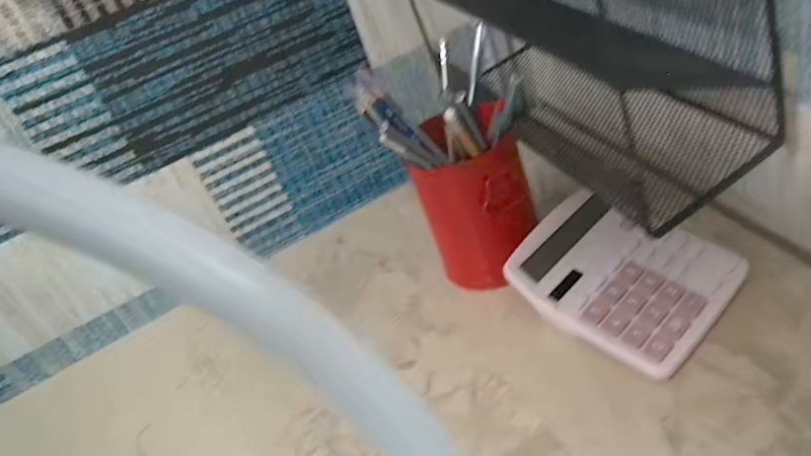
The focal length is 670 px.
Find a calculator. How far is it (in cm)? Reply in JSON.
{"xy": [625, 289], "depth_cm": 48.3}
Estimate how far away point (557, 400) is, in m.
0.451
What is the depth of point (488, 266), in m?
0.542
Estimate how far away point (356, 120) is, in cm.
76.4
